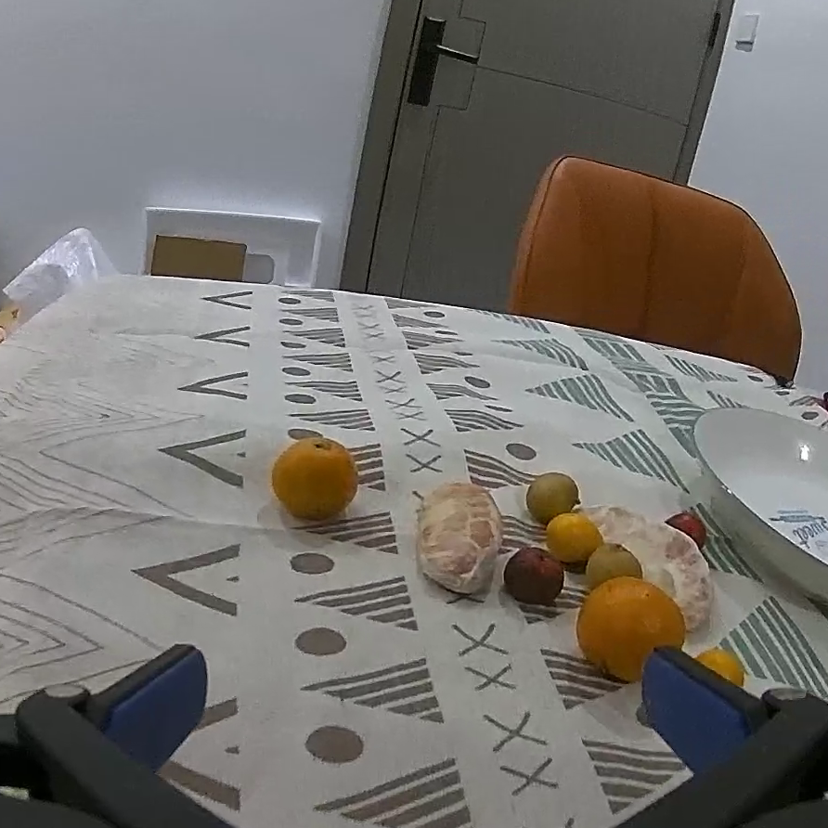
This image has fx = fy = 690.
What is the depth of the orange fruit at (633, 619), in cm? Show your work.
Real size ≈ 4.0 cm
Edge pixels: (585, 658), (666, 593)
Apparent size = √((666 - 585)² + (658 - 593)²) = 104 px
Depth = focal length · real size / apparent size = 690 · 4.0 / 104 = 26.5 cm
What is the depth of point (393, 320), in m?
0.553
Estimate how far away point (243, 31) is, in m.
1.369
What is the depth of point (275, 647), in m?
0.244
